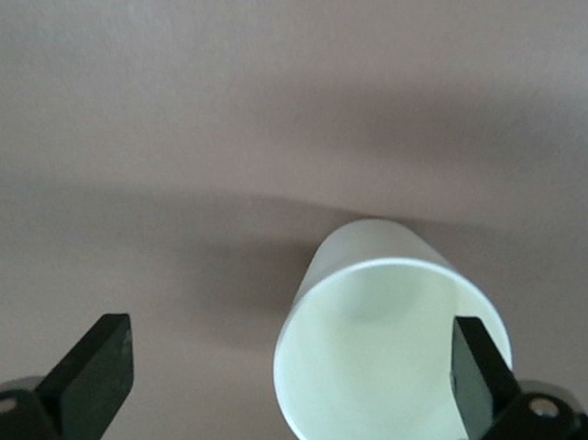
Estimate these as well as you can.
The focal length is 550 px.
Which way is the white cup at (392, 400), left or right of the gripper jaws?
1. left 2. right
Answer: 2.
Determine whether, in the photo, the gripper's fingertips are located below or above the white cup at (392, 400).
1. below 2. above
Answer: 2.
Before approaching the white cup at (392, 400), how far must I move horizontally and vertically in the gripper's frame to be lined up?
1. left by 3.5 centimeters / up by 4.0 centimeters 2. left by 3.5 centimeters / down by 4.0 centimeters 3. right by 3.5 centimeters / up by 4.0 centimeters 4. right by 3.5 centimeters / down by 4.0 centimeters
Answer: 4.
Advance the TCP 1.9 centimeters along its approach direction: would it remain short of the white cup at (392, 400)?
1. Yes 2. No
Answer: 1.
